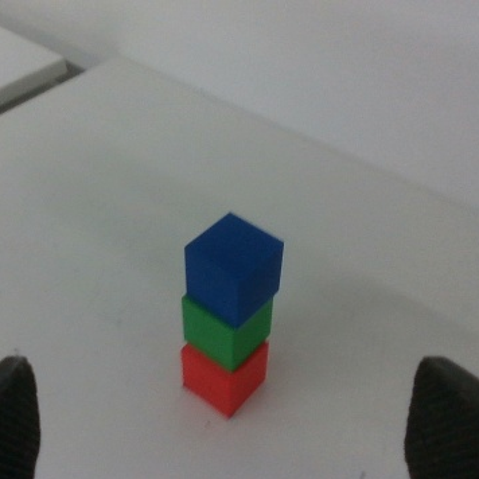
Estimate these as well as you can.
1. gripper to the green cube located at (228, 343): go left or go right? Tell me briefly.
Right, as far as I can tell.
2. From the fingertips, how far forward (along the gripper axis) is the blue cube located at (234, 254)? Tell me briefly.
That'd be 27.6cm.
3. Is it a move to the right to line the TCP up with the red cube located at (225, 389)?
Yes.
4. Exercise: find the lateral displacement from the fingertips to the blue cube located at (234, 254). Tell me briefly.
Approximately 2.1cm right.
